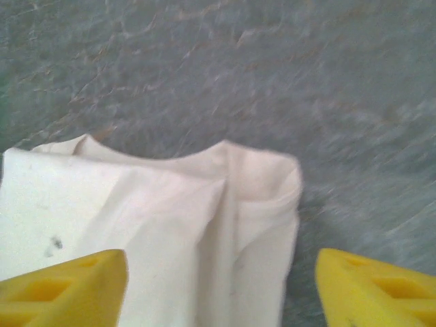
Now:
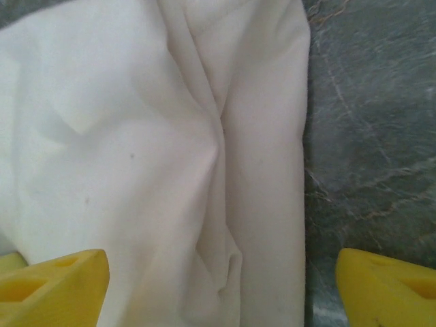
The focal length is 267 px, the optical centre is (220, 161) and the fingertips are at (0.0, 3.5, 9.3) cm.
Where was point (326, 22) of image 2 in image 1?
[308, 220]
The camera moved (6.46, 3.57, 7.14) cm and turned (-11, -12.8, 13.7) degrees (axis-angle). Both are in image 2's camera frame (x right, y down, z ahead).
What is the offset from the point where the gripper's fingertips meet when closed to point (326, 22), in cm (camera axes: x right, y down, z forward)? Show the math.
Same point in image 1: (308, 220)
Lens distortion: small
Corrected for the turn = (308, 220) rotated by (11, 12.8, -13.7) degrees = (385, 140)
Shift in y = 140 - 22 = 118 px
Pixels from centre = 140 - 161 = -21 px
Depth = (focal length × move down - pixels from centre × move ahead) / shift = (267 × 3.57 - (-21) × 7.14) / 118 = (953.19 - (-149.94)) / 118 = 1103.13 / 118 = 9.3 cm
Right of the camera = (x - centre x) × depth / focal length = (326 - 220) × 9.3 / 267 = 3.7 cm
Down from the camera = (y - centre y) × depth / focal length = (22 - 161) × 9.3 / 267 = -4.8 cm
From the fingertips = (right, down, depth) - fingertips = (3.7, -4.8, 9.3) - (0.0, 3.5, 9.3) = (3.7, -8.3, 0.0) cm
Would the fingertips close on that exact spot? no
